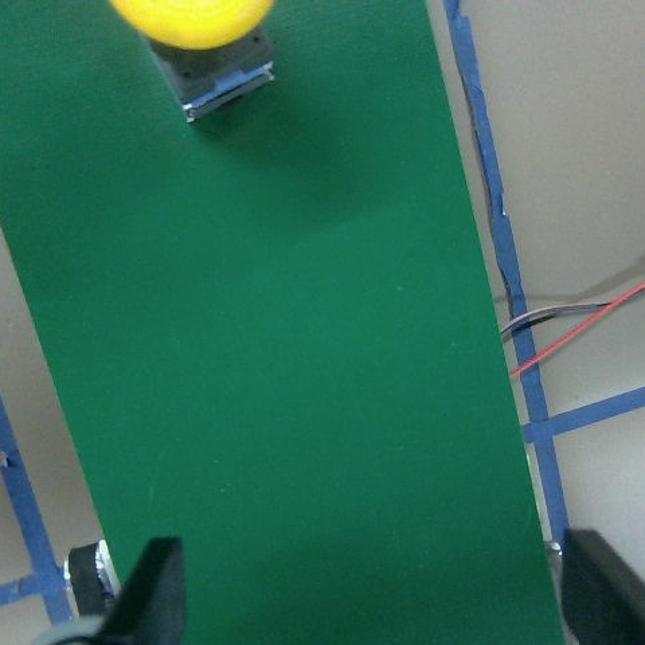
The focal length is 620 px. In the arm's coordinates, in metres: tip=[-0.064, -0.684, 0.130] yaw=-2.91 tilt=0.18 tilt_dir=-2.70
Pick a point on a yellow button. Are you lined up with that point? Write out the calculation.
Yellow button: at (178, 23)
Where the gripper would land: (327, 475)
Error right in the image: about -0.043 m
Error up in the image: about 0.124 m
Image right, in the arm's axes = (cos(yaw), sin(yaw)) = (cos(-2.91), sin(-2.91)) = (-0.973, -0.230)
Image up, in the arm's axes = (-sin(yaw), cos(yaw)) = (0.230, -0.973)
Move = error right * image right + error up * image up = -0.043 * (-0.973, -0.230) + 0.124 * (0.230, -0.973) = (0.070, -0.111) m
Target = tip + move = (-0.064, -0.684) + (0.070, -0.111) = (0.006, -0.795) m
Distance to move = sqrt(0.070^2 + (-0.111)^2) = 0.131 m
Lined up (within 0.02 m)? 0.131 >= 0.02, so no
